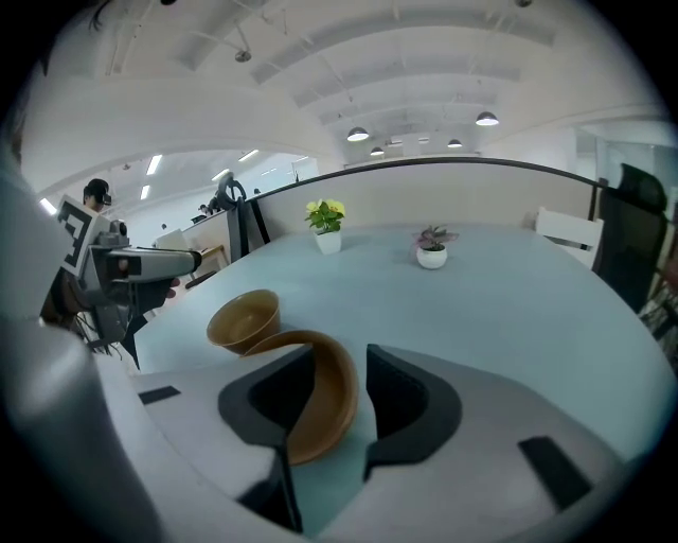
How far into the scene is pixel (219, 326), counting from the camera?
Close to 200 millimeters.
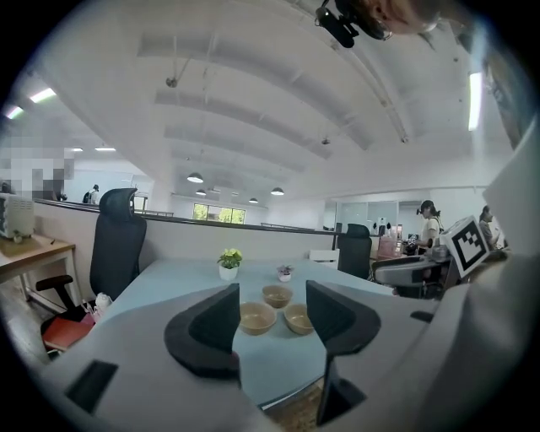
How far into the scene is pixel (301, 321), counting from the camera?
Close to 320 millimeters.
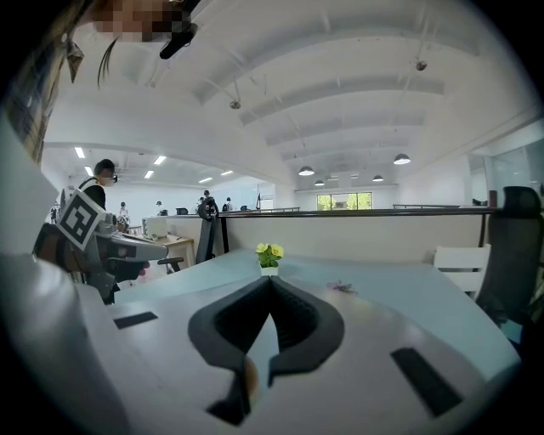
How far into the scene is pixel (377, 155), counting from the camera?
Close to 3873 millimeters.
